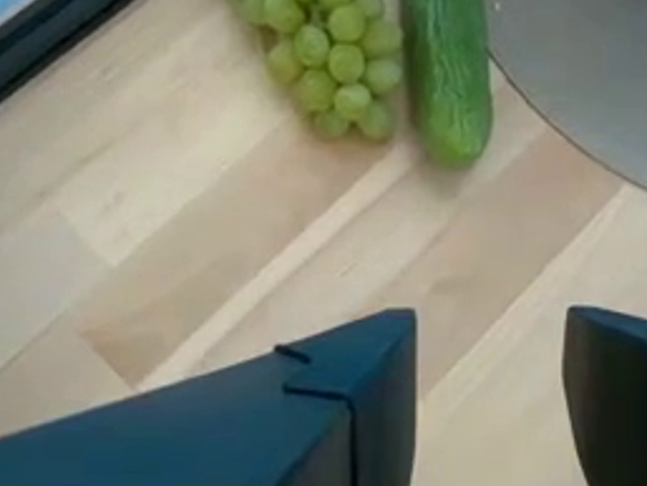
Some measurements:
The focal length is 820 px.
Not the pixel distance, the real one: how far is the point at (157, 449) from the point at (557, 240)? 14.3 inches
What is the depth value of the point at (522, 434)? 14.5 inches
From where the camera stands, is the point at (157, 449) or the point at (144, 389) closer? the point at (157, 449)
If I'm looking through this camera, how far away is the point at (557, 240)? 15.6 inches
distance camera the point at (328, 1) 14.8 inches
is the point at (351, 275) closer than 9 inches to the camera no
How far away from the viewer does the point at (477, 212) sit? 15.7 inches
